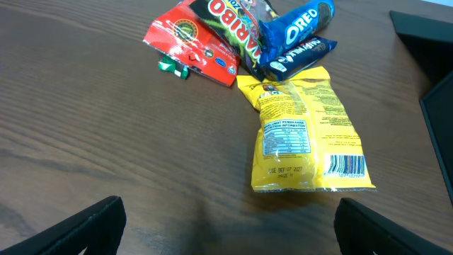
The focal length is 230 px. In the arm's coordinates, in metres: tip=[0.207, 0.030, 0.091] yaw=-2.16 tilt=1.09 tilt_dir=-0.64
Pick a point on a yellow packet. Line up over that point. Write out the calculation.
Yellow packet: pixel (308, 159)
Going straight down, the gripper lands at: (213, 248)
Error right in the image ≈ 0.075 m
Error up in the image ≈ 0.064 m
Image right, in the arm's axes = (cos(yaw), sin(yaw)) = (cos(-2.16), sin(-2.16)) = (-0.556, -0.831)
Image up, in the arm's axes = (-sin(yaw), cos(yaw)) = (0.831, -0.556)
Move = error right * image right + error up * image up = 0.075 * (-0.556, -0.831) + 0.064 * (0.831, -0.556) = (0.011, -0.098) m
Goal = tip + move = (0.207, 0.030) + (0.011, -0.098) = (0.218, -0.068) m
Length of the move = sqrt(0.011^2 + (-0.098)^2) = 0.099 m
Lined up already (within 0.02 m)? 0.099 >= 0.02, so no
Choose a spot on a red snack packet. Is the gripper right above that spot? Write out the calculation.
Red snack packet: pixel (178, 35)
Going straight down, the gripper lands at: (213, 248)
Error right in the image ≈ -0.052 m
Error up in the image ≈ 0.212 m
Image right, in the arm's axes = (cos(yaw), sin(yaw)) = (cos(-2.16), sin(-2.16)) = (-0.556, -0.831)
Image up, in the arm's axes = (-sin(yaw), cos(yaw)) = (0.831, -0.556)
Move = error right * image right + error up * image up = -0.052 * (-0.556, -0.831) + 0.212 * (0.831, -0.556) = (0.205, -0.075) m
Goal = tip + move = (0.207, 0.030) + (0.205, -0.075) = (0.412, -0.045) m
Length of the move = sqrt(0.205^2 + (-0.075)^2) = 0.218 m
Lined up (within 0.02 m)? 0.218 >= 0.02, so no
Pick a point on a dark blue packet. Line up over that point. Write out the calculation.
Dark blue packet: pixel (296, 60)
Going straight down, the gripper lands at: (213, 248)
Error right in the image ≈ 0.091 m
Error up in the image ≈ 0.205 m
Image right, in the arm's axes = (cos(yaw), sin(yaw)) = (cos(-2.16), sin(-2.16)) = (-0.556, -0.831)
Image up, in the arm's axes = (-sin(yaw), cos(yaw)) = (0.831, -0.556)
Move = error right * image right + error up * image up = 0.091 * (-0.556, -0.831) + 0.205 * (0.831, -0.556) = (0.120, -0.190) m
Goal = tip + move = (0.207, 0.030) + (0.120, -0.190) = (0.327, -0.160) m
Length of the move = sqrt(0.120^2 + (-0.190)^2) = 0.225 m
Lined up already (within 0.02 m)? 0.225 >= 0.02, so no
